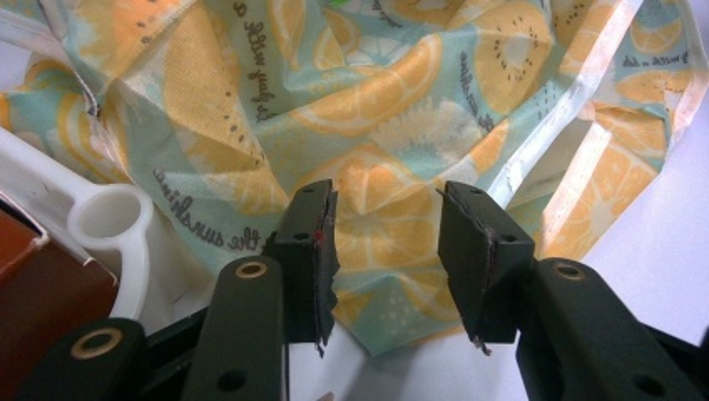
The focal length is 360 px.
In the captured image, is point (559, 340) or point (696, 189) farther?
point (696, 189)

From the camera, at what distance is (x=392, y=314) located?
0.095m

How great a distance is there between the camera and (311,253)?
0.067m

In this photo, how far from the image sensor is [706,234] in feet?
0.478

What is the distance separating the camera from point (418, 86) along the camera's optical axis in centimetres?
10.3

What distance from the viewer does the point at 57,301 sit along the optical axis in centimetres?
6.1

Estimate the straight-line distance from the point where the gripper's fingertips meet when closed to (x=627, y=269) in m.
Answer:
0.096

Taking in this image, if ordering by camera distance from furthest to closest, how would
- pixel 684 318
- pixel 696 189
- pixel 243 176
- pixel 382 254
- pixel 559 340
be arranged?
pixel 696 189, pixel 684 318, pixel 382 254, pixel 243 176, pixel 559 340

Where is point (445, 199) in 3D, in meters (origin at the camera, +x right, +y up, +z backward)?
(0.023, 0.000, -0.091)

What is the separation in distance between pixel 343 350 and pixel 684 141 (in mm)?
193

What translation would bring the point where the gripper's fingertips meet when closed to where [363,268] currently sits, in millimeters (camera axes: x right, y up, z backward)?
(-8, -12, 15)

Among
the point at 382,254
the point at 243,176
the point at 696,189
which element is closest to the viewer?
the point at 243,176

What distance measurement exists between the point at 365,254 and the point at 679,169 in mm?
164

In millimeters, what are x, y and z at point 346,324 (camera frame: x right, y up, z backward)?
(-2, -34, -98)

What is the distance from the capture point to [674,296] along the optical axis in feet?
0.424

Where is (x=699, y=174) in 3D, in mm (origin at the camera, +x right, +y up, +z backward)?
(159, 12, -164)

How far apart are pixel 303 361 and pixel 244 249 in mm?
41

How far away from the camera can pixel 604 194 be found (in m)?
0.125

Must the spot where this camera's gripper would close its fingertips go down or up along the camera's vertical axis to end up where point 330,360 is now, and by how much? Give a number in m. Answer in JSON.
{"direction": "down", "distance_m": 0.040}

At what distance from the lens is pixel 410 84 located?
0.101 meters

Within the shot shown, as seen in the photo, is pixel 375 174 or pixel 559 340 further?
pixel 375 174

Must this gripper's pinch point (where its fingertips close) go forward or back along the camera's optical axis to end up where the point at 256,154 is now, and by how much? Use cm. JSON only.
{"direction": "back", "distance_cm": 3.3}

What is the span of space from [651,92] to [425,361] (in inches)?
6.09

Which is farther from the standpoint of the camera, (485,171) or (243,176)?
(485,171)

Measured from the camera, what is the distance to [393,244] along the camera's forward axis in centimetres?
9.9

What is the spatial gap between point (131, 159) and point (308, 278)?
45 millimetres
